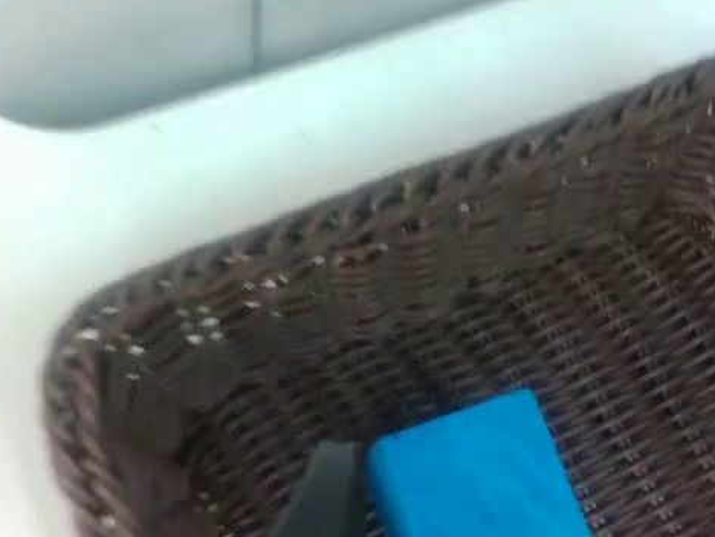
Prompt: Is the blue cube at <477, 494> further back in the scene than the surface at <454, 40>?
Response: nope

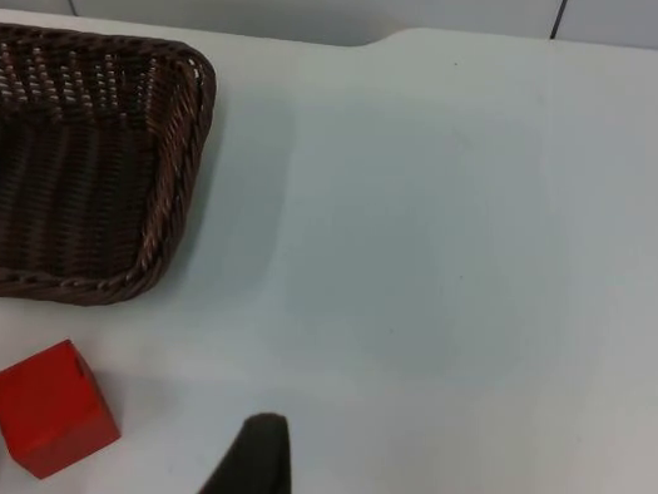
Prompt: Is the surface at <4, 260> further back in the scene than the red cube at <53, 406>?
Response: yep

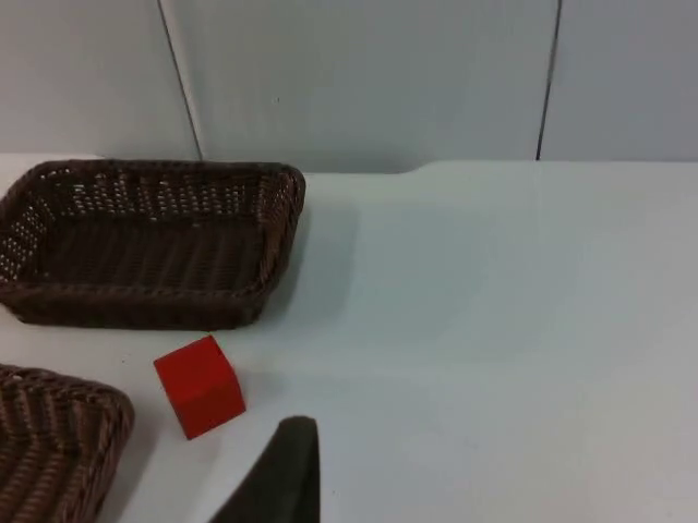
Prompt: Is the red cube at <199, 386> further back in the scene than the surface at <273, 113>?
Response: nope

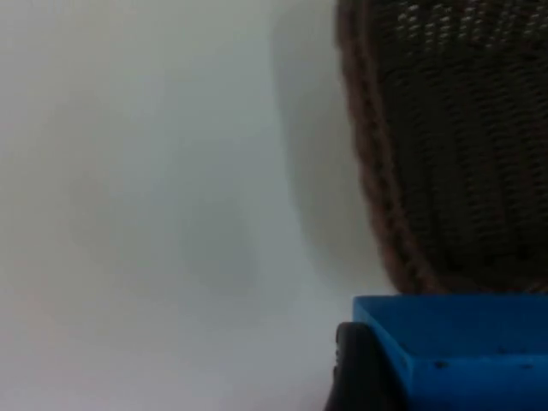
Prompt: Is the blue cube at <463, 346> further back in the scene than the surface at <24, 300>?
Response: nope

